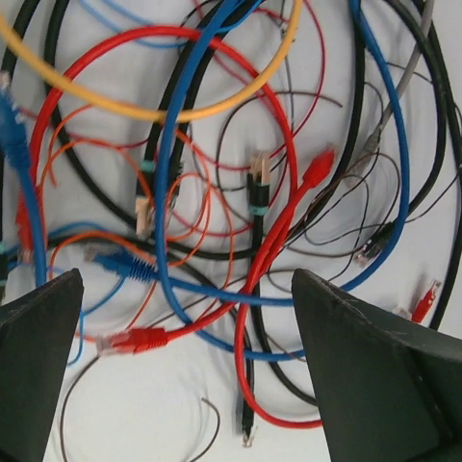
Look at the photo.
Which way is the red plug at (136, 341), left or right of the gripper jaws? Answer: Left.
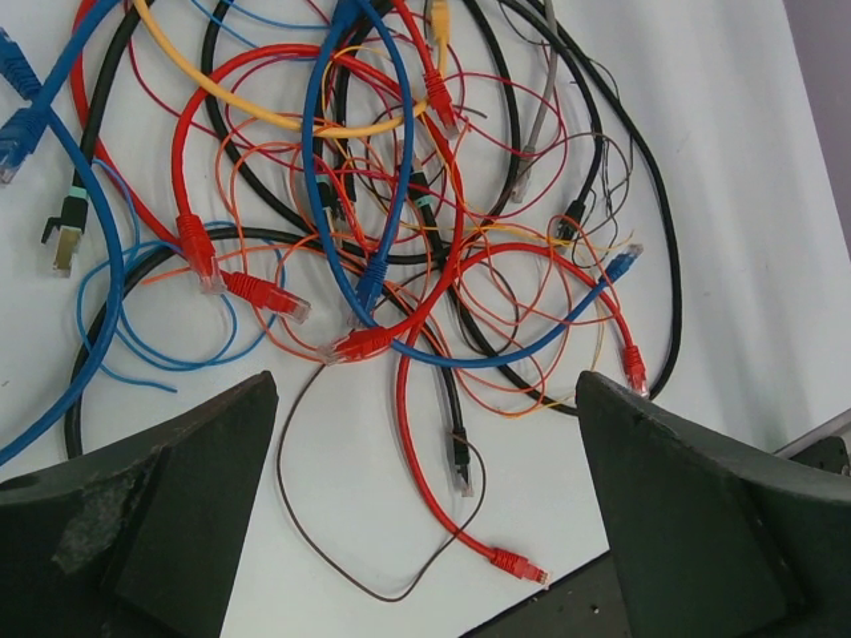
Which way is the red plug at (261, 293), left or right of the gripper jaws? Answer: Left.
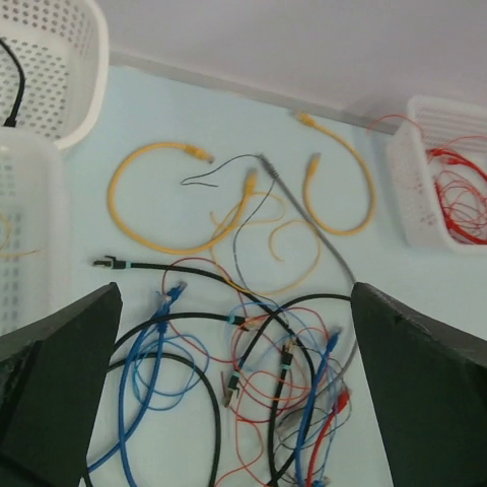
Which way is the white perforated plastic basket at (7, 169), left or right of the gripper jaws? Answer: Left.
